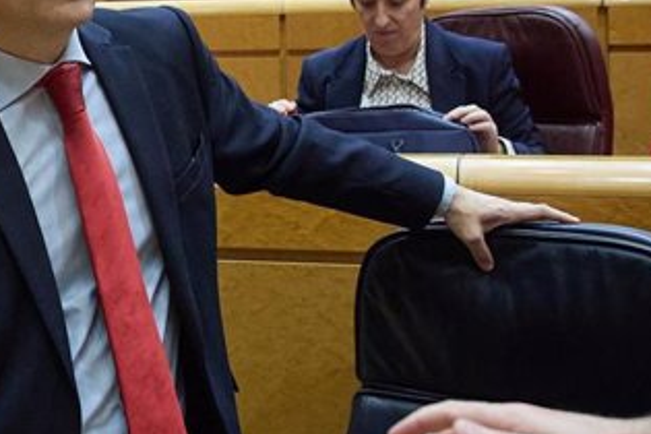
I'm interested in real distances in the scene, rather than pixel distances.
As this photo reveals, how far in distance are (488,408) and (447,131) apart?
100 centimetres

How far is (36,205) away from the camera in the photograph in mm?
1006

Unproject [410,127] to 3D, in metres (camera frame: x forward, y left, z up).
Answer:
(1.67, -0.10, 0.10)

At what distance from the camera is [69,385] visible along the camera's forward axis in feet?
3.21

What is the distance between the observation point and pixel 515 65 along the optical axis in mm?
2189

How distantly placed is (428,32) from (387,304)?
987mm

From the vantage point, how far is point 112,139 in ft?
3.45

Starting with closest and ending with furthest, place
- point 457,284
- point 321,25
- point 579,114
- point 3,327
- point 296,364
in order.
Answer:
1. point 3,327
2. point 457,284
3. point 296,364
4. point 579,114
5. point 321,25

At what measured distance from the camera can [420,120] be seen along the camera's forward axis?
5.50ft

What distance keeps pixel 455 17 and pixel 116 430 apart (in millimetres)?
1304

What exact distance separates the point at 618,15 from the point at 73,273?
167 centimetres

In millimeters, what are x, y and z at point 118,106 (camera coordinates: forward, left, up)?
(1041, 151, 81)

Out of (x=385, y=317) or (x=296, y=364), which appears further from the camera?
(x=296, y=364)

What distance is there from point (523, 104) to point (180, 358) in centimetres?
114

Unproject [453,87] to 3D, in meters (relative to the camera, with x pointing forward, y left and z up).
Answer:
(2.04, -0.18, 0.18)

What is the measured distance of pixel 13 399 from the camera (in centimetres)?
97

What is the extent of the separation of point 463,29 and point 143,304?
1268mm

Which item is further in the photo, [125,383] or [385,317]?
[385,317]

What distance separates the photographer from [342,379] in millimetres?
1385

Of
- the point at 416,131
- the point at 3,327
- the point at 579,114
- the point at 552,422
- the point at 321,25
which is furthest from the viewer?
the point at 321,25

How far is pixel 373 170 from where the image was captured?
1.13m

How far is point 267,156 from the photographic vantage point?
1134 mm

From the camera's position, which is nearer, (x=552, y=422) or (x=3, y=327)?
(x=552, y=422)
